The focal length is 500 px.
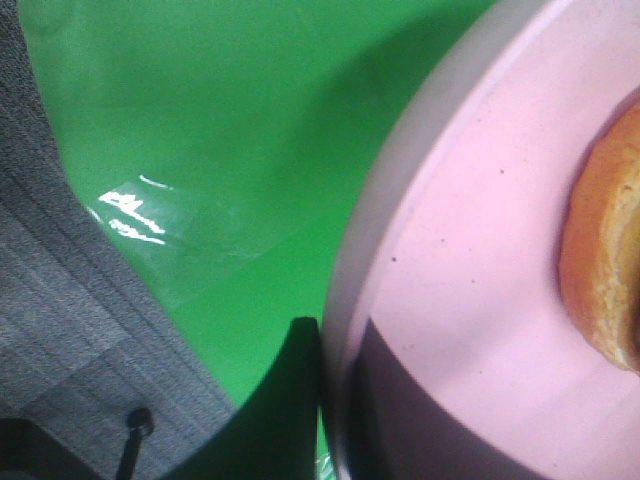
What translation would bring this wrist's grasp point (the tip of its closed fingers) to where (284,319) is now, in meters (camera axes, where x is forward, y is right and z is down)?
(0.121, -0.017, 0.016)

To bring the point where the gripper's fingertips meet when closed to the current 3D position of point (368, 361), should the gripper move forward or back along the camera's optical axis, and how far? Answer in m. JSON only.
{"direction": "back", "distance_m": 0.028}

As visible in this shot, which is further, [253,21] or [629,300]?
[253,21]

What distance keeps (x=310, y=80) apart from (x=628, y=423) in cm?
16.7

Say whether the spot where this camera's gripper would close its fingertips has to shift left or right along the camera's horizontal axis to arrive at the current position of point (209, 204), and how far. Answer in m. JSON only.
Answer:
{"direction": "left", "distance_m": 0.045}

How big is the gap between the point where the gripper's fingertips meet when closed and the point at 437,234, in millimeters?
40

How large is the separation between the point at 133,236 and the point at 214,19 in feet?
0.287

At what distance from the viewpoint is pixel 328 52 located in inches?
7.69

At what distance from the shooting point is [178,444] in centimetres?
100.5

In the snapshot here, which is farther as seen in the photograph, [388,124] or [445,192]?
[388,124]

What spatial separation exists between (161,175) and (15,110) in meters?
0.588

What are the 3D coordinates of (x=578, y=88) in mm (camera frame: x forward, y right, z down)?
(121, 62, -32)

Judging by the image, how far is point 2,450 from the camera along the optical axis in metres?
0.185

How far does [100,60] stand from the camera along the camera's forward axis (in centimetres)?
16.9

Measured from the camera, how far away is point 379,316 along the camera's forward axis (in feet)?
0.393

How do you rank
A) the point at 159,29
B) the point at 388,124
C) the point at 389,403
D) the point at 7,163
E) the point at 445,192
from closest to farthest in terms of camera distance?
the point at 389,403
the point at 445,192
the point at 159,29
the point at 388,124
the point at 7,163

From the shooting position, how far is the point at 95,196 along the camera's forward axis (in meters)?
0.187

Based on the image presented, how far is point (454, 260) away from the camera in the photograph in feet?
0.421

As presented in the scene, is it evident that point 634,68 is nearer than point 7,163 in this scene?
Yes

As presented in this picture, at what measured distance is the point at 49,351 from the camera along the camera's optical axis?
815mm

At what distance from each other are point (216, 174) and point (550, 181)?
12.0 cm

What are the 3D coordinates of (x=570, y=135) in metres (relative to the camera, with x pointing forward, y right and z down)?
(0.130, 0.065, -0.022)

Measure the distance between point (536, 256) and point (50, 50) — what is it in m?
0.165

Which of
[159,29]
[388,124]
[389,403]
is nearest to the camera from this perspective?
[389,403]

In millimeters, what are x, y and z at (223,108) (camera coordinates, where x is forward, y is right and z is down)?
(188, -36, -43)

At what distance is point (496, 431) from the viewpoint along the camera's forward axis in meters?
0.152

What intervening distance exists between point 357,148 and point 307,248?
1.99 inches
